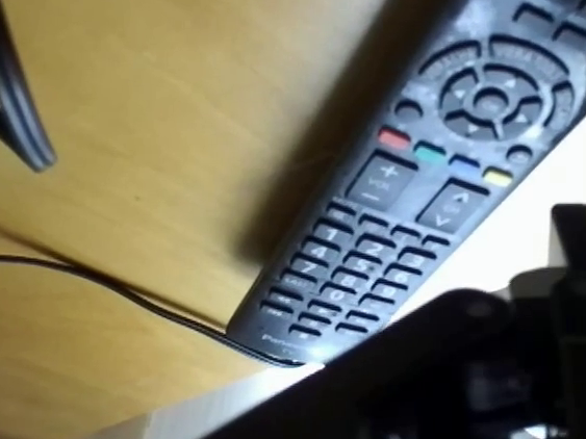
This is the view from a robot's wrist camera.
* **camera range to the point at (258, 125):** 23.5 centimeters
* **lens-to-point at (281, 418) distance:** 9.9 centimeters
* **measured depth of the point at (401, 50):** 20.3 centimeters
* **camera-nearest of the point at (203, 381) and the point at (488, 191):** the point at (488, 191)
* **farther one between the point at (435, 313) and the point at (229, 72):** the point at (229, 72)
